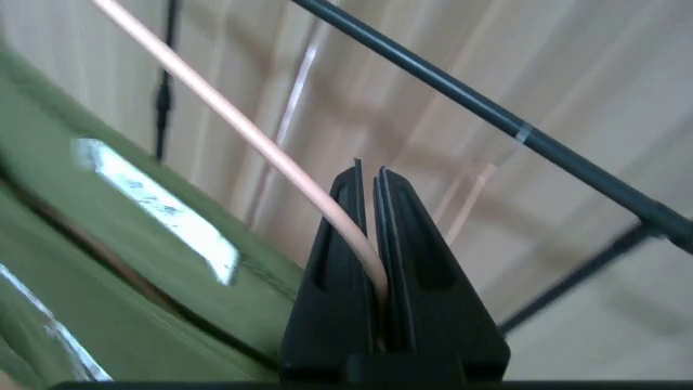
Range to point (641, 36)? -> It's roughly 48 cm from the lens.
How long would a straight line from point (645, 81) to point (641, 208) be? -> It comes to 29 cm.
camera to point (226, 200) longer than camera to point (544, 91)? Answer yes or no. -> yes
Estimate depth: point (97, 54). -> The camera is 103 cm from point (97, 54).
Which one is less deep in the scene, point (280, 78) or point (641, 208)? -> Point (641, 208) is closest.
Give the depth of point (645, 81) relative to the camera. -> Point (645, 81) sits about 51 cm away.
